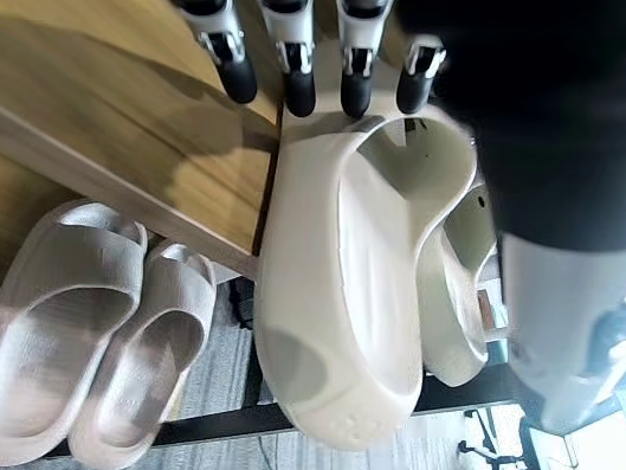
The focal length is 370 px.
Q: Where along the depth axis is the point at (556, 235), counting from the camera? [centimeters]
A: Around 7.7 cm.
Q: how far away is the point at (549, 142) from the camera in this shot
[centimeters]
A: That's 6.4 cm.
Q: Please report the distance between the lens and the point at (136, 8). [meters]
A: The point at (136, 8) sits about 0.165 m away.
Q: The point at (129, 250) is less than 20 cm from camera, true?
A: no
